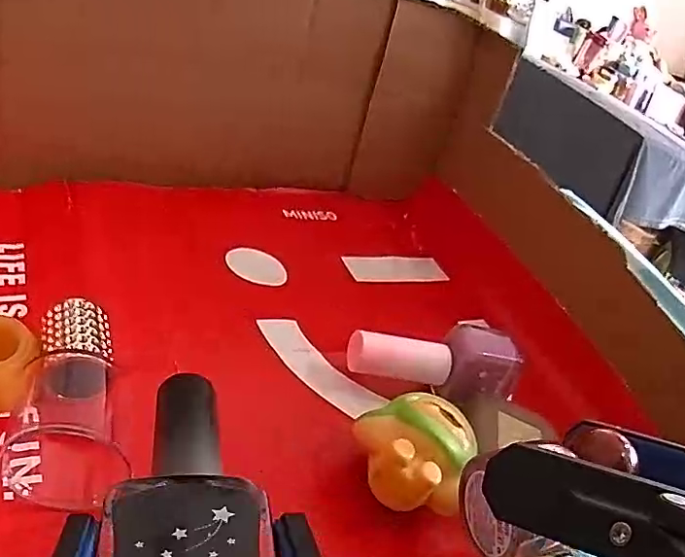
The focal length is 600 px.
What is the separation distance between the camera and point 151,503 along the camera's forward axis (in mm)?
104

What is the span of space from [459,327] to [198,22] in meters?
0.195

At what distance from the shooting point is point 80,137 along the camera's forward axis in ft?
0.962

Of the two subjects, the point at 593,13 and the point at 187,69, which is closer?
the point at 187,69

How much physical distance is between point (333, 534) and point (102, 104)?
238mm

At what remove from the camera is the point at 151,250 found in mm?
279

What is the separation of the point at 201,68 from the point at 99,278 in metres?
0.130

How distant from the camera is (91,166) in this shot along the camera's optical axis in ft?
1.006

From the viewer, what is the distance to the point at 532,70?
1403 millimetres

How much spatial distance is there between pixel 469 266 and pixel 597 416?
0.122 m

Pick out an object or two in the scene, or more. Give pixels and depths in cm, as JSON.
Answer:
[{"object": "box", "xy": [151, 51], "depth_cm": 28.4}]

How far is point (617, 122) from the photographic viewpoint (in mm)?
1201

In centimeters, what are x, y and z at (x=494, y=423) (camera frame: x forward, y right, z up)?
(23.4, 6.3, -5.5)

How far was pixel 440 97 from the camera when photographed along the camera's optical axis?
1.234 feet

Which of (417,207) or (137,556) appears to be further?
(417,207)

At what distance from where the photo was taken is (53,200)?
0.946 ft

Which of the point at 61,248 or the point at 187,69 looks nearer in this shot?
the point at 61,248

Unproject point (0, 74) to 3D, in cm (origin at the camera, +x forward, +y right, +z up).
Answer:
(25.3, -16.1, 10.9)
